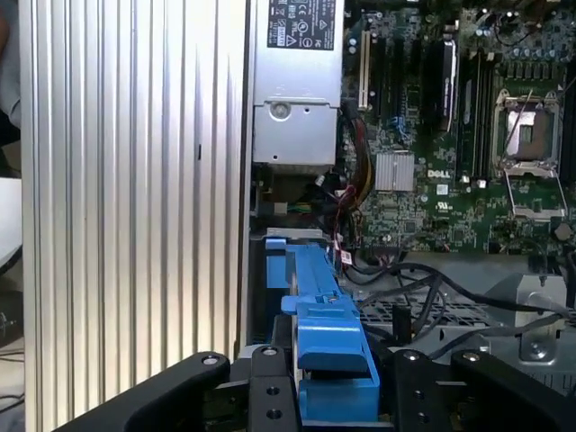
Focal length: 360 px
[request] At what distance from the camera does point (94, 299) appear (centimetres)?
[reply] Roughly 45.9 cm
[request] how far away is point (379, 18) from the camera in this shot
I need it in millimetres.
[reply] Roughly 417 mm
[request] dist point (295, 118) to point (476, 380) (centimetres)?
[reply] Roughly 22.1 cm
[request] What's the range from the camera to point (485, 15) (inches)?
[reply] Roughly 16.3 in
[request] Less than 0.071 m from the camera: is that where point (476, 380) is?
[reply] No
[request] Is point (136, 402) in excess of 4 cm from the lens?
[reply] Yes
